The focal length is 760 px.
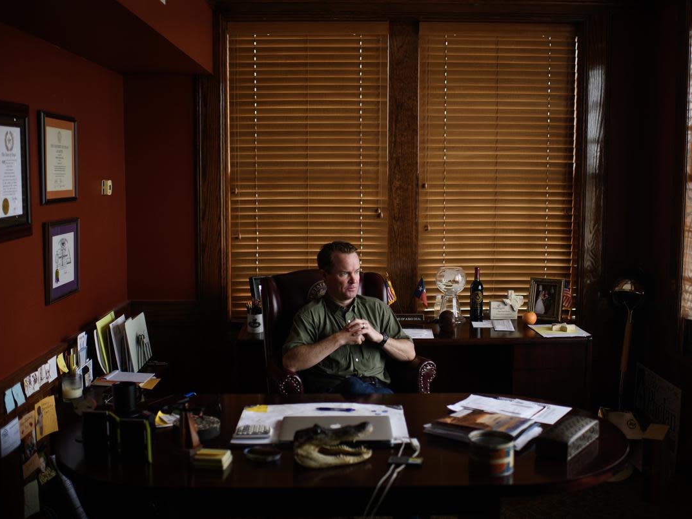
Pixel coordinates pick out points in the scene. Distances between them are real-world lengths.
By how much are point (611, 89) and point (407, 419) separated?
275cm

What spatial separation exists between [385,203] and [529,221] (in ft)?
2.86

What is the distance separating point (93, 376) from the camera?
3.72 metres

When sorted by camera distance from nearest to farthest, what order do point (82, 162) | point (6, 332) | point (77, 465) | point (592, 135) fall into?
point (77, 465)
point (6, 332)
point (82, 162)
point (592, 135)

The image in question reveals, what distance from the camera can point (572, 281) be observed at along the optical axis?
178 inches

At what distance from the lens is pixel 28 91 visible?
3083 mm

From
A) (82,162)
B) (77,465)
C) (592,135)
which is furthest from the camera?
(592,135)

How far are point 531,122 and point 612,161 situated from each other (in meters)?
0.52

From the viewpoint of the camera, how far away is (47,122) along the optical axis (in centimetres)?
324

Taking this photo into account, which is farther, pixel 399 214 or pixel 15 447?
pixel 399 214

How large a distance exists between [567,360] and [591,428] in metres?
1.75

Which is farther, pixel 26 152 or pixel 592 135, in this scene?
pixel 592 135

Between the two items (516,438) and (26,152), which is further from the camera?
(26,152)

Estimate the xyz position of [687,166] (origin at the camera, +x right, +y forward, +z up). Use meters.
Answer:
(1.75, 3.86, 0.47)

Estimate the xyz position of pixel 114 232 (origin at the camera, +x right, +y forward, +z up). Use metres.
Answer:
(-1.27, 4.22, 0.15)

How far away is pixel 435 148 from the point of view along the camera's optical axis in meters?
4.46

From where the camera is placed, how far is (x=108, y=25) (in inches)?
116

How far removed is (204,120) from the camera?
438 centimetres

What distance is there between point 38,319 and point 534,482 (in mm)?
2150

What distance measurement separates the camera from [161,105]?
4.37 metres

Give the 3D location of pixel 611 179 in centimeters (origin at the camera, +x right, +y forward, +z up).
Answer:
(156, 444, 47)

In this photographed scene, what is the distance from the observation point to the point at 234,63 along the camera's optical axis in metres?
4.40

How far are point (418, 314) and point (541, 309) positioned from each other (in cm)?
72
